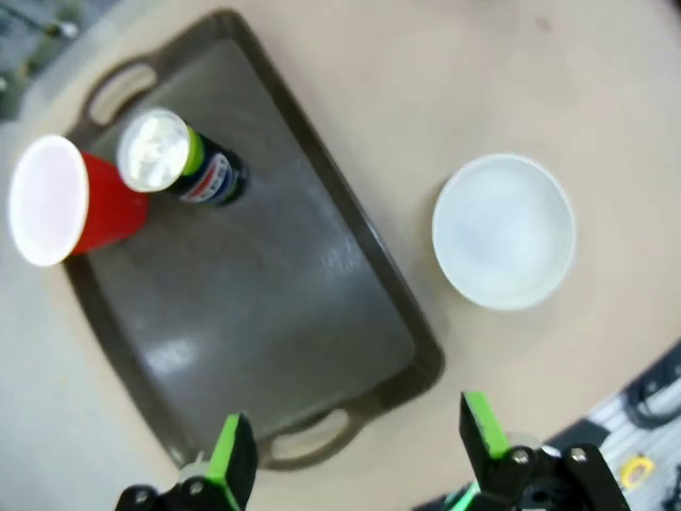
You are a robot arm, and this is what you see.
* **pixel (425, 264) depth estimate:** 32.5 centimeters
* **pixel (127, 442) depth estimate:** 34.4 centimeters
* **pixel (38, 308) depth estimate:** 33.2 centimeters
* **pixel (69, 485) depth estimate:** 35.5 centimeters
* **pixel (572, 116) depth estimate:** 31.7 centimeters
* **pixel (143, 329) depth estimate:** 32.7 centimeters
